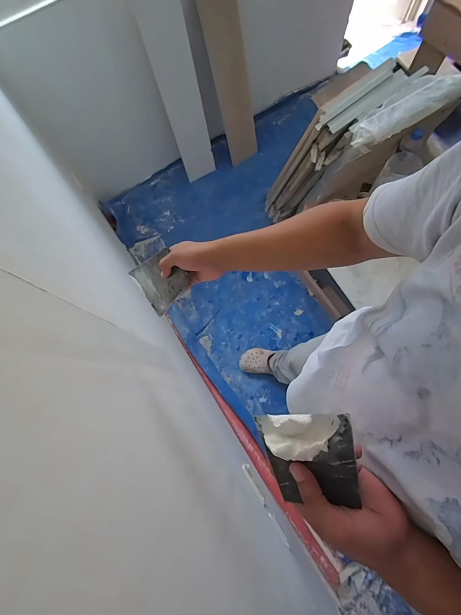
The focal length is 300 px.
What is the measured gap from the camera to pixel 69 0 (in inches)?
39.43

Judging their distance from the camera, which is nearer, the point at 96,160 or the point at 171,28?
the point at 171,28

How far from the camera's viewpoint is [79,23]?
108.5cm

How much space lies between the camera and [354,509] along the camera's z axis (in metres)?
0.304

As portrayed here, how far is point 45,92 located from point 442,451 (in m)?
1.812

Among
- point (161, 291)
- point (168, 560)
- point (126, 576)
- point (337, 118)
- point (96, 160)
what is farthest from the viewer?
point (96, 160)

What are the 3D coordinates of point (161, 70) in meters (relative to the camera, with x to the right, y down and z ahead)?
(-0.317, -1.085, 1.298)

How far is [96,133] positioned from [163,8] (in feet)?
2.240

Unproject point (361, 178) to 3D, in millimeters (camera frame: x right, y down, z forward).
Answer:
(483, -480, 1079)

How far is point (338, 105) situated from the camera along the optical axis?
0.969m

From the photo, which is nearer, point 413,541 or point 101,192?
point 413,541

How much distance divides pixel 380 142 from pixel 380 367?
33.24 inches

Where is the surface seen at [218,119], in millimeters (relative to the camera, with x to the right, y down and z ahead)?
(-68, -1067, 1627)

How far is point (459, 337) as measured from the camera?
23.6 cm

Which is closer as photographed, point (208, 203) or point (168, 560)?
point (168, 560)

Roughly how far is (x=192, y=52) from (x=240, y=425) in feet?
5.605

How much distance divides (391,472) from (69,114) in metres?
1.849

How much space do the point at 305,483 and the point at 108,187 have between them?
1991 mm

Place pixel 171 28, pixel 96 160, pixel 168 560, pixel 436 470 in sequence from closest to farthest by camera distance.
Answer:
pixel 436 470 < pixel 168 560 < pixel 171 28 < pixel 96 160

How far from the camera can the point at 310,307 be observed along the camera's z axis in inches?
60.55

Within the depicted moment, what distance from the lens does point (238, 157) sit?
5.935 feet

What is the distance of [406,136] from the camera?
94.1 centimetres

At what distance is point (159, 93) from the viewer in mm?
1415
